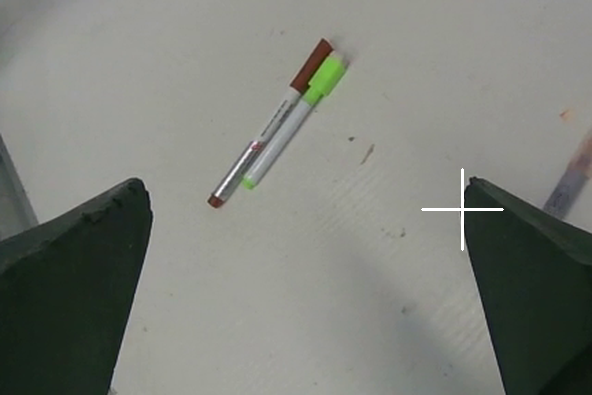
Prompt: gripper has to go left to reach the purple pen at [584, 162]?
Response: No

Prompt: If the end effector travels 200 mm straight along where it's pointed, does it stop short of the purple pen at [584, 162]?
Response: No

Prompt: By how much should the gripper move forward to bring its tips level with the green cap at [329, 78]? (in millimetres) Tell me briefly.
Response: 177 mm in the pointing direction.

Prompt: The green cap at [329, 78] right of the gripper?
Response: Yes

